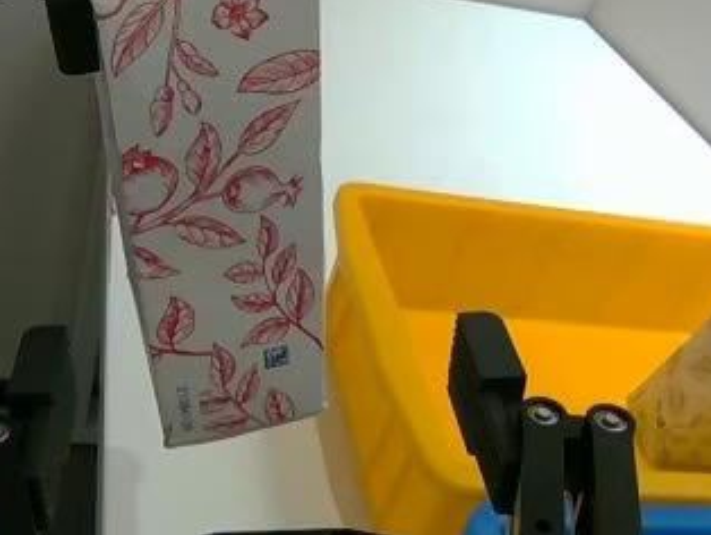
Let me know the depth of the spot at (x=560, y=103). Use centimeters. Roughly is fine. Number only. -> 74
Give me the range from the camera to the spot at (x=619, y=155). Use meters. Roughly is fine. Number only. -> 0.69
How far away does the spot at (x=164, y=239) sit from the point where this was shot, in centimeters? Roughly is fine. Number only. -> 15
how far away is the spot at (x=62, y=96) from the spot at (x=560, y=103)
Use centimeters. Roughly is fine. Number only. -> 50
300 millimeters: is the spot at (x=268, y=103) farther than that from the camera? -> No
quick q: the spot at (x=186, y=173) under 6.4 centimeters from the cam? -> No
